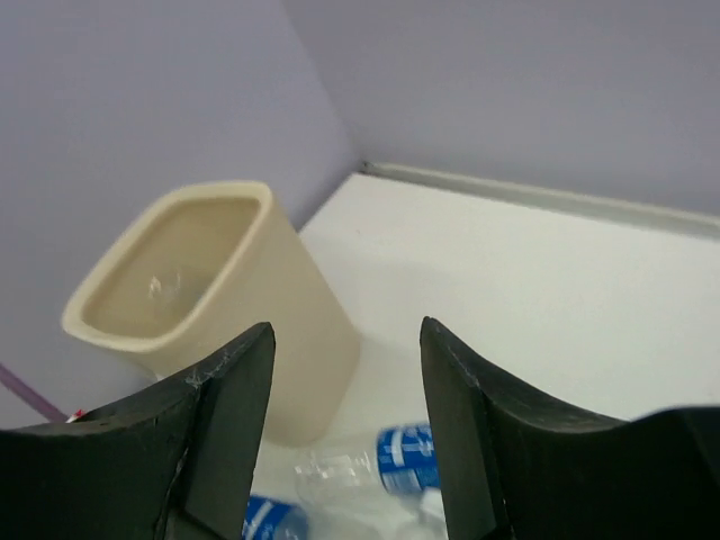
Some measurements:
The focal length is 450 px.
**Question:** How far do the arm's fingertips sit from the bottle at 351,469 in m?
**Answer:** 0.403 m

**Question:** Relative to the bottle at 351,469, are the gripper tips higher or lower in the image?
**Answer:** higher

